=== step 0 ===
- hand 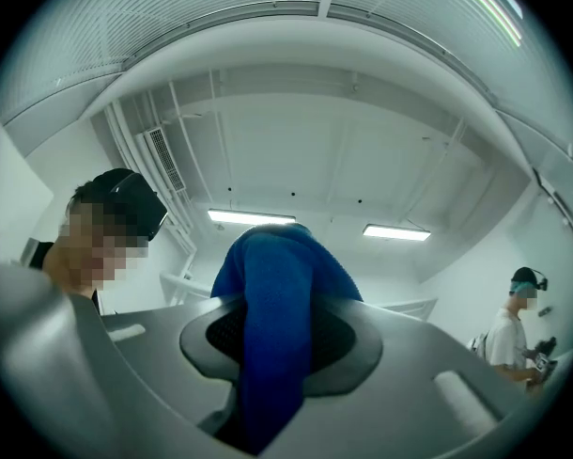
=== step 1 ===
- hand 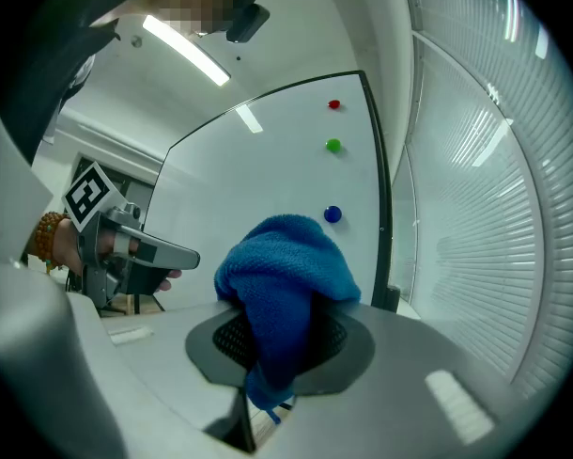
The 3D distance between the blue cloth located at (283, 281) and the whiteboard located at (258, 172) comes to 0.3 m.
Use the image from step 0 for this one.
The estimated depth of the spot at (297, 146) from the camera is 1.5 m.
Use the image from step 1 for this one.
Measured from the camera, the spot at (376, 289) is 0.2 m away.
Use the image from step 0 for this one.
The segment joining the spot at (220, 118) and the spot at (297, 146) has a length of 1.0 m.
